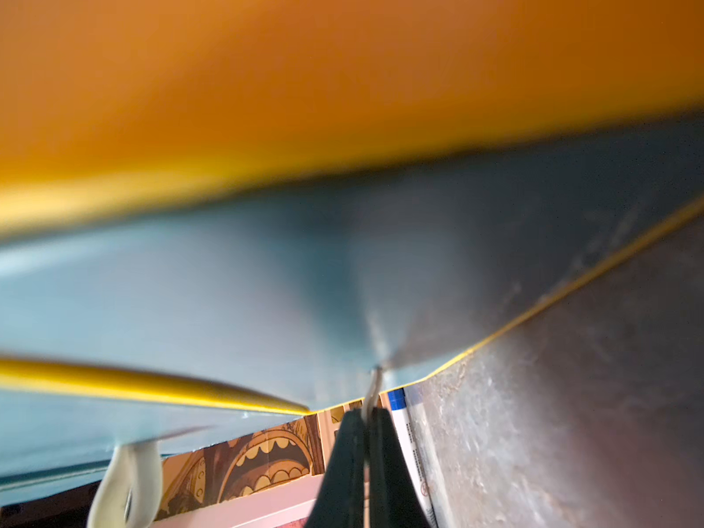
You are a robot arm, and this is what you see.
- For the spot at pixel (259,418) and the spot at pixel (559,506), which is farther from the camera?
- The spot at pixel (259,418).
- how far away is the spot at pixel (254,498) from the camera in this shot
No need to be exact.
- 304mm.
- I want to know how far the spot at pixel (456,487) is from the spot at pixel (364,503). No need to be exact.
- 151mm.
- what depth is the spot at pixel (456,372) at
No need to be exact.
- 141mm.
